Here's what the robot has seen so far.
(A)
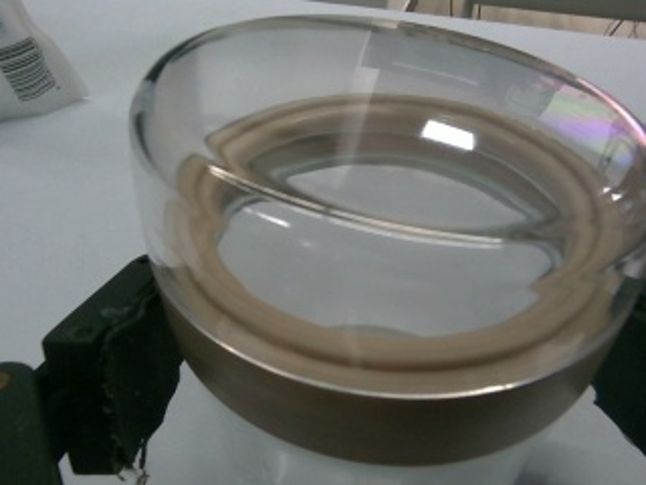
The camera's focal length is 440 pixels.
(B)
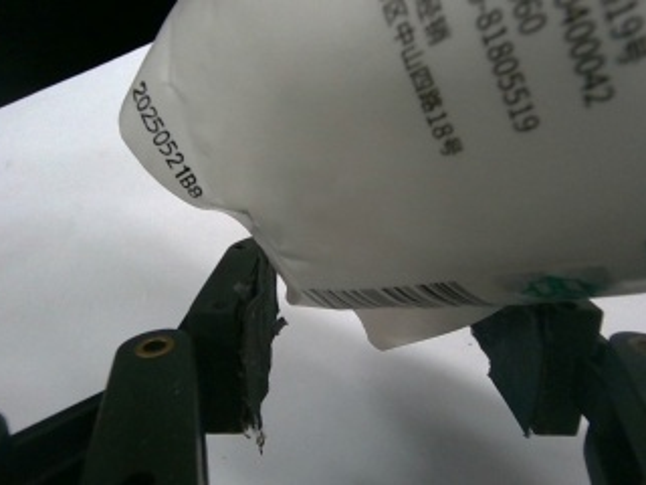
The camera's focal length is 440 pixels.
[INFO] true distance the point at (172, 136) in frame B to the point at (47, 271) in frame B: 0.16 m
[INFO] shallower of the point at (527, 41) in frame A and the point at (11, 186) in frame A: The point at (11, 186) in frame A
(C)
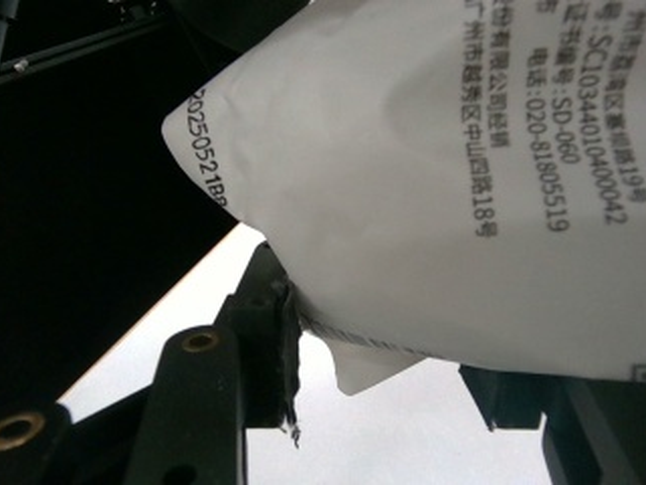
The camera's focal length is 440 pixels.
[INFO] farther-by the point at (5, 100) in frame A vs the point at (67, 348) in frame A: 0.20 m
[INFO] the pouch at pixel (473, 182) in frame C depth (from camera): 0.06 m
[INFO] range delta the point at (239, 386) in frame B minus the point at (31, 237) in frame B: -0.14 m
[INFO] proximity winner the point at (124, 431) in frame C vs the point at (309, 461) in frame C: The point at (124, 431) in frame C
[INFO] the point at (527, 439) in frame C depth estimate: 0.19 m
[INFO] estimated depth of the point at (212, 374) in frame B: 0.08 m
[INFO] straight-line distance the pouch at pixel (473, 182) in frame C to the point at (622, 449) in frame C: 0.04 m
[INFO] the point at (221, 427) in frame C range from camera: 0.06 m
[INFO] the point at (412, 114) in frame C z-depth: 0.07 m
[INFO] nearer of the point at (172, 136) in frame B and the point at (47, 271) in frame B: The point at (172, 136) in frame B
